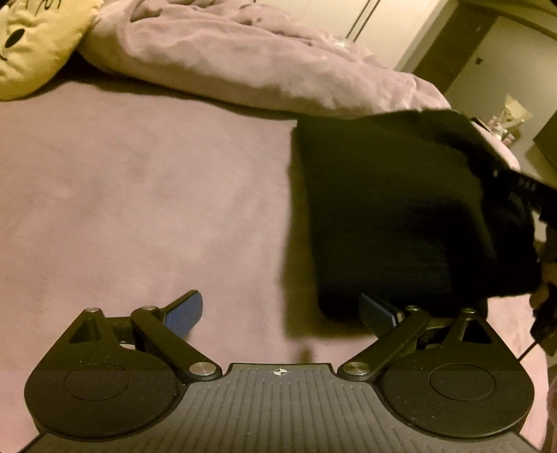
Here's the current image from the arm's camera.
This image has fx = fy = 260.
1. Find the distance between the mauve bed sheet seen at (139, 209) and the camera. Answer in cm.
20.2 centimetres
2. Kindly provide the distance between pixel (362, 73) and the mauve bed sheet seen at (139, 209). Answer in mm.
454 millimetres
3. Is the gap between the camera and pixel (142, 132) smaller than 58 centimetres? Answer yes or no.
Yes
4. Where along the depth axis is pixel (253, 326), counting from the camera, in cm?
17.9 centimetres
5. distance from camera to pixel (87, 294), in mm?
142 millimetres
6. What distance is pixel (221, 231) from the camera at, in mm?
226 millimetres
